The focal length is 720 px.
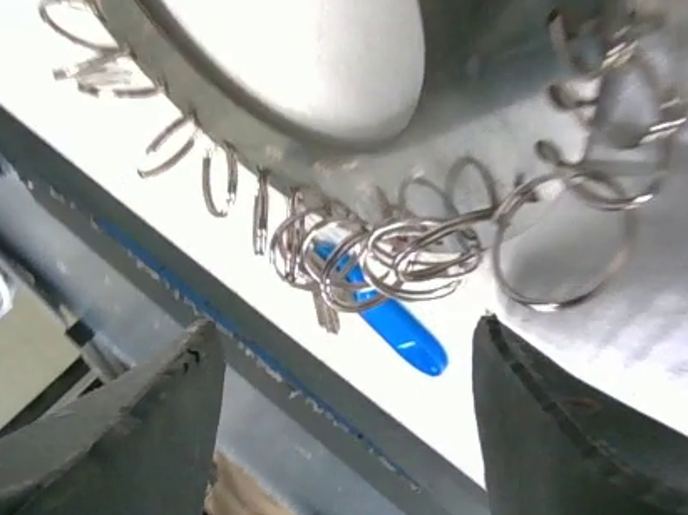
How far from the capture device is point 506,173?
0.400ft

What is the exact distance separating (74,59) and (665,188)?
0.187 meters

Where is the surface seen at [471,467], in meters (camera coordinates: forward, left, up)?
(0.245, -0.042, -0.070)

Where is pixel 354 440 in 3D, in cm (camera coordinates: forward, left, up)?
(33.3, -0.4, -8.3)

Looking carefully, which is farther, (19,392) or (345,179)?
(19,392)

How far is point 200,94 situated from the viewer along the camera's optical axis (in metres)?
0.179

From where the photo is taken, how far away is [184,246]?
29.2cm

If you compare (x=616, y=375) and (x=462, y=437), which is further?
(x=462, y=437)

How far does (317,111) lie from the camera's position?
0.488 feet

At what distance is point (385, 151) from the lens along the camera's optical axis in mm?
142

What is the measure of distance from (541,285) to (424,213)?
28 mm

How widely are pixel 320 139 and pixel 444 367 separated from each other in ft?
0.255

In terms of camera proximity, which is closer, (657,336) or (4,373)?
(657,336)

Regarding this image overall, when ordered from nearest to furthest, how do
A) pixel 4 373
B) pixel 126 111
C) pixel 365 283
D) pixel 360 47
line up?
pixel 360 47
pixel 365 283
pixel 126 111
pixel 4 373

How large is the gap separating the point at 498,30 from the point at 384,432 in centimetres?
21.4

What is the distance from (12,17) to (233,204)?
10.0 centimetres

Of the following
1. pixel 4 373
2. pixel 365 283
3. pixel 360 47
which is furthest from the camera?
pixel 4 373

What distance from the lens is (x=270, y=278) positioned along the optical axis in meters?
0.249

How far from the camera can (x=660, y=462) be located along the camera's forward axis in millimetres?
76

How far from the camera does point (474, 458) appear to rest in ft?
0.780

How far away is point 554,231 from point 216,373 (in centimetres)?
6.8

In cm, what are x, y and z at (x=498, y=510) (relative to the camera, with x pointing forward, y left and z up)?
(12.1, -2.5, -4.2)

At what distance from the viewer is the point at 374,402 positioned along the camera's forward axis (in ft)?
0.874
